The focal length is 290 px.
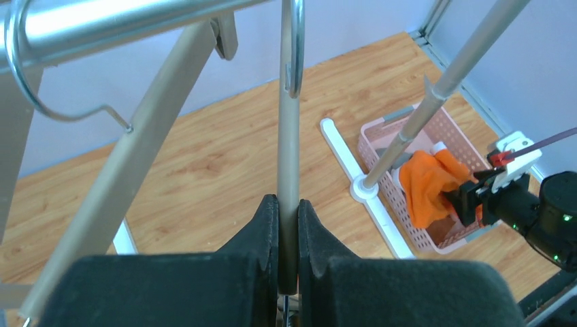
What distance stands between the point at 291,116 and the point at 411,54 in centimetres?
83.5

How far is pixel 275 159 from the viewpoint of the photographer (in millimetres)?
670

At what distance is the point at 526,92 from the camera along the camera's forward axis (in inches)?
28.66

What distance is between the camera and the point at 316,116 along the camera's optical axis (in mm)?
725

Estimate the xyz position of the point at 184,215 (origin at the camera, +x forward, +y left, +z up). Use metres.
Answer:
(0.605, 0.225, -0.101)

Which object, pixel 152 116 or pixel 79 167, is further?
pixel 79 167

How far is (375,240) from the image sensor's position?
612 millimetres

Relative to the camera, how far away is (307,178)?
0.657 meters

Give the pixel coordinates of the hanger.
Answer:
(288, 150)

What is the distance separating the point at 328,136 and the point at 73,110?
20.24 inches

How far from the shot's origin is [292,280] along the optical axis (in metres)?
0.112

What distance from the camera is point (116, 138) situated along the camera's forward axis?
65.7 cm

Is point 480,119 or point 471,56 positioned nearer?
point 471,56

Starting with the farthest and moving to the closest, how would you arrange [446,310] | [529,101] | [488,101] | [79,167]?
[488,101] > [529,101] > [79,167] > [446,310]

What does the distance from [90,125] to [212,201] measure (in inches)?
11.45

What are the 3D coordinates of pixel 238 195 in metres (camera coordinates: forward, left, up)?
(0.630, 0.118, -0.063)

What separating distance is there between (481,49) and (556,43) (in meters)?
0.568
